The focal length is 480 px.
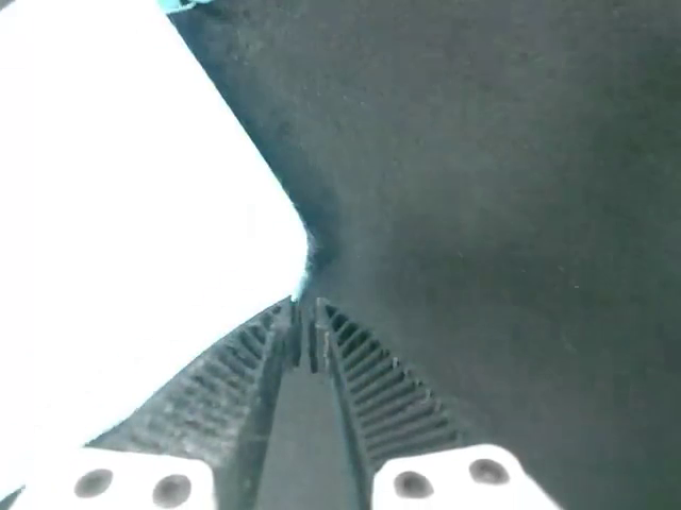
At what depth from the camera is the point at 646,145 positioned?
0.17 m

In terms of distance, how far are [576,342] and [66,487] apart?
0.16 m

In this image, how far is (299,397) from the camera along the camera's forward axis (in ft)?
0.56

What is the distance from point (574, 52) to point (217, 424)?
0.545 feet

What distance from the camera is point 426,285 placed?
0.559 feet

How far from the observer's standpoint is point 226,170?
0.565 ft

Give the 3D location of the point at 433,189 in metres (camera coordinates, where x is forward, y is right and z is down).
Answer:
(0.170, 0.035, -0.021)

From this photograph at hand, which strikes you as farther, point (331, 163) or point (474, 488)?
point (331, 163)

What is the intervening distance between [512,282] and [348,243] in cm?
5.9

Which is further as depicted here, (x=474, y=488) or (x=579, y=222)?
(x=579, y=222)

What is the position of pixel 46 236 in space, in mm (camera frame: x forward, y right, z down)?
(173, -103, -5)

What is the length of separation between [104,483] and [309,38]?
0.15m

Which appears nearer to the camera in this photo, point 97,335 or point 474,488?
point 474,488

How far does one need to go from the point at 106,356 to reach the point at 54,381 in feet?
0.07

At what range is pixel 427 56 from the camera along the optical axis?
0.559 feet

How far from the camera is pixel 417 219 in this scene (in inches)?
6.71

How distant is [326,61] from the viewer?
172 mm

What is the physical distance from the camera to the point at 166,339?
6.75 inches

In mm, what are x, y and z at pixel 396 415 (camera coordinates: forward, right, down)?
(91, 12, 31)

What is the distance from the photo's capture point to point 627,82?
168mm

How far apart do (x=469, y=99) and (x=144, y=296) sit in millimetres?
135
